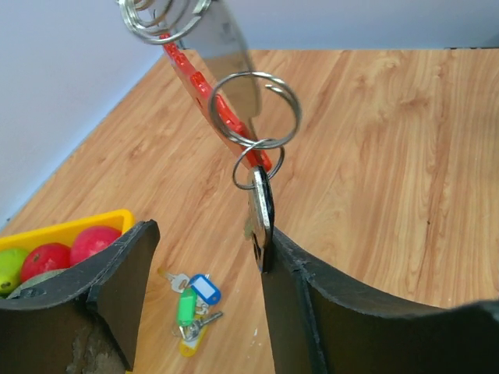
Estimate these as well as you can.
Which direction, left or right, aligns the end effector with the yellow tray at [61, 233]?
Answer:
left
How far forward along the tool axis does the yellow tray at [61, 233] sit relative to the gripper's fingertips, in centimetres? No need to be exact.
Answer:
approx. 17 centimetres
